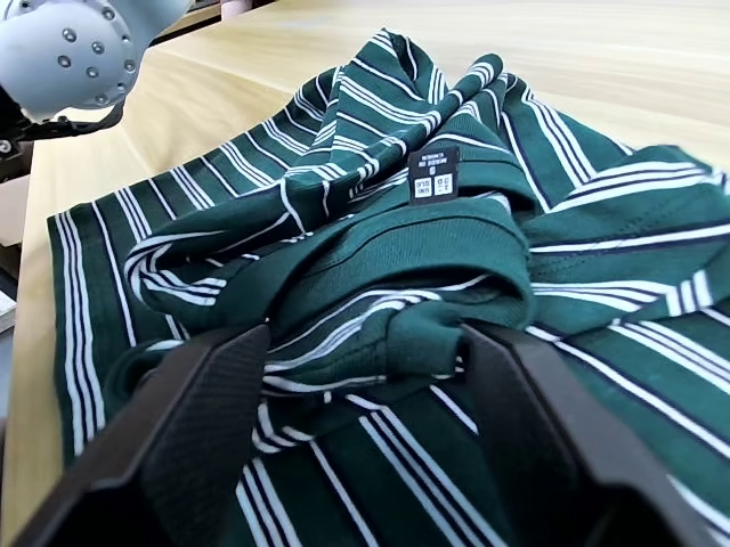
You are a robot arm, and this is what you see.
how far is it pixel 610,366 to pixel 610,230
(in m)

0.052

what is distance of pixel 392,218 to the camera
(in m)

0.133

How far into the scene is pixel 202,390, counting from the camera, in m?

0.066

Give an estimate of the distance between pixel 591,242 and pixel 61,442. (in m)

0.204

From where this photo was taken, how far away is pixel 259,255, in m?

0.162

